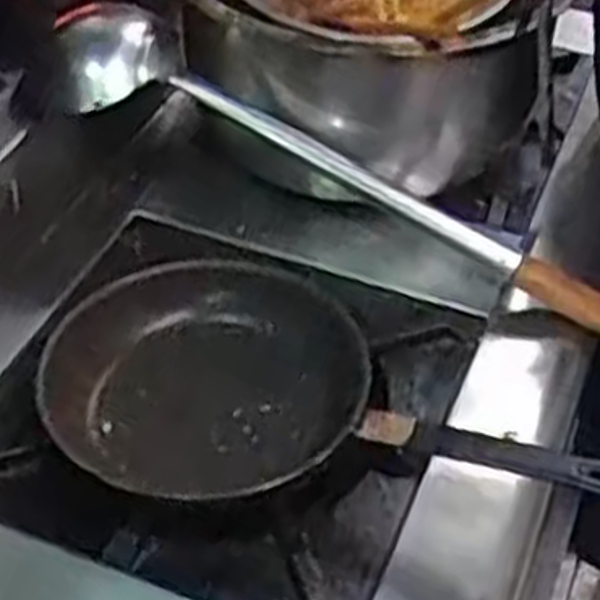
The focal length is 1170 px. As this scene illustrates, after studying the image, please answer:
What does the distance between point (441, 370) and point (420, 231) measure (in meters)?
0.12

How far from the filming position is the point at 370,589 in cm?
72.5

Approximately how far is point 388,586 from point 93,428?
0.22m

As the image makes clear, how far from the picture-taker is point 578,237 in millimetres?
1117

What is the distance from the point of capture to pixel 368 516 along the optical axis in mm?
765

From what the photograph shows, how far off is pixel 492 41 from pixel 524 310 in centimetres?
20.7

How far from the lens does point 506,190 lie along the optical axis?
992mm

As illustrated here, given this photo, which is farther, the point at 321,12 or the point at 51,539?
the point at 321,12

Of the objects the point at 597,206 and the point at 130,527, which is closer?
the point at 130,527

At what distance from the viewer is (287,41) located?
85.4 cm

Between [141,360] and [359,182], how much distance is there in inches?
8.65

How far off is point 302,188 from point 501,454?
0.35 metres

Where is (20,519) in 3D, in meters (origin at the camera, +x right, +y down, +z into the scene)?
(-0.174, 0.136, 0.744)

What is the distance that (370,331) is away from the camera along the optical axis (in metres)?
0.88

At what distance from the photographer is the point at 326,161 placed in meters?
0.89

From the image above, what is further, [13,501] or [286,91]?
[286,91]

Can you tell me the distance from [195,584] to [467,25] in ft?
1.42

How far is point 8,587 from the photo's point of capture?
2.270ft

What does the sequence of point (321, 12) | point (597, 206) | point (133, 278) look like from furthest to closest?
1. point (597, 206)
2. point (321, 12)
3. point (133, 278)

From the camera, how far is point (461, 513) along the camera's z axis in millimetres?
781

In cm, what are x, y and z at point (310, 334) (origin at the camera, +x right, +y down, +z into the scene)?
(0.8, 2.4, 82.6)

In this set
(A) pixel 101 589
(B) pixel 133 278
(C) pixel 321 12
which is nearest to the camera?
(A) pixel 101 589

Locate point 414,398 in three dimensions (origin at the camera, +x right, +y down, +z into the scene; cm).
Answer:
(8.0, 6.8, 82.3)
